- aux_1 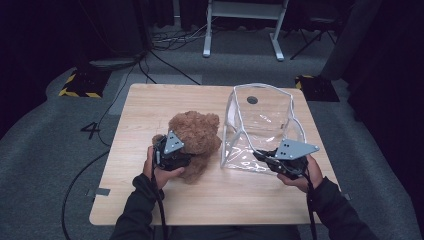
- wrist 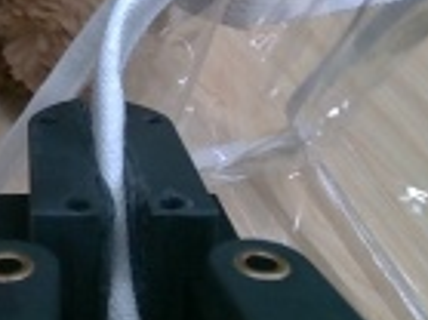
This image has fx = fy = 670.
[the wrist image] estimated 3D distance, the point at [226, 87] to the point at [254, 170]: 55 mm
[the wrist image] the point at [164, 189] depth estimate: 84 mm
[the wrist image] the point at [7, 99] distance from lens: 317 mm
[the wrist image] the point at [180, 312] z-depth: 83 mm
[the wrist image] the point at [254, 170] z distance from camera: 365 mm
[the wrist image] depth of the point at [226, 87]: 392 mm
